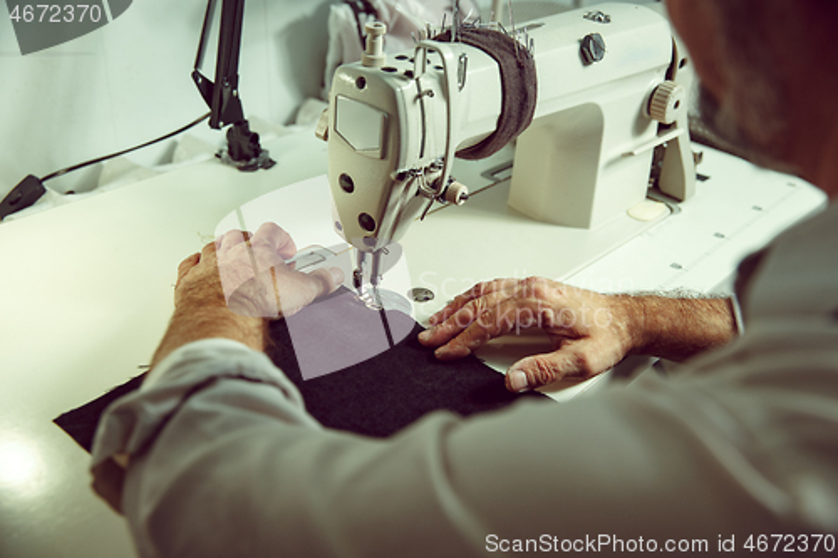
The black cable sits 130.9 cm from the camera.
